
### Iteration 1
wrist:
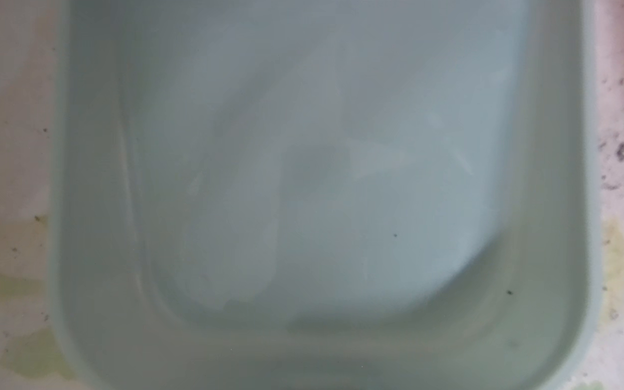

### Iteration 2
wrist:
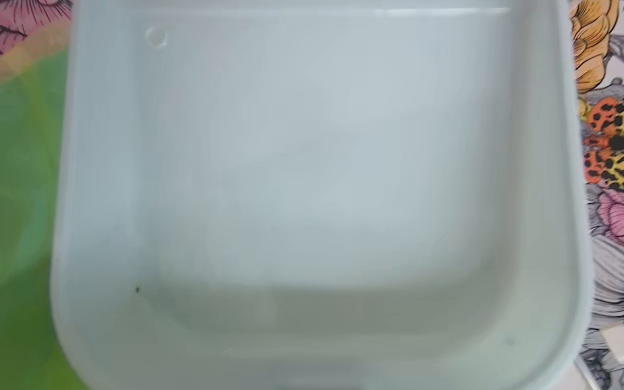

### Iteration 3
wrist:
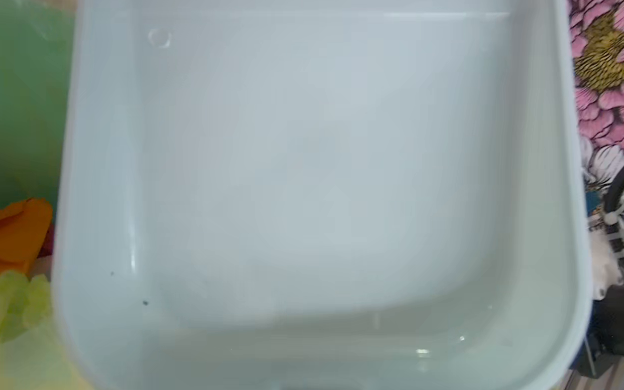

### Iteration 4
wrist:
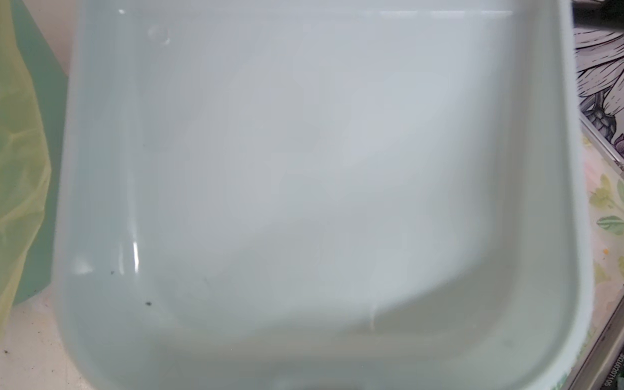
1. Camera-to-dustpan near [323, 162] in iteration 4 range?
Approximately 10.4 cm
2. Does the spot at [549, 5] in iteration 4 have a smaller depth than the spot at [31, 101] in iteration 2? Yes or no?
Yes
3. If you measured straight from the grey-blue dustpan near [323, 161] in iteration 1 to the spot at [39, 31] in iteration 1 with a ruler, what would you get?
Approximately 9.0 cm
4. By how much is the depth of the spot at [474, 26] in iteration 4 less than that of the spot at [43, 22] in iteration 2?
20.7 cm
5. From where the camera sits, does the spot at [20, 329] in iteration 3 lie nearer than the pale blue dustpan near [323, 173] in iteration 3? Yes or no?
No
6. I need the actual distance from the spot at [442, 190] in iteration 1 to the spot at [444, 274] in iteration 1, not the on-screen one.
Approximately 2.3 cm
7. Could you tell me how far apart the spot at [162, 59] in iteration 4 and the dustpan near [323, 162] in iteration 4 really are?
Approximately 5.7 cm
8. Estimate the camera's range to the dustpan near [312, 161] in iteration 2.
Approximately 9.7 cm
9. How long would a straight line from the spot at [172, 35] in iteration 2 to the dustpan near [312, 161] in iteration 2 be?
Approximately 5.2 cm
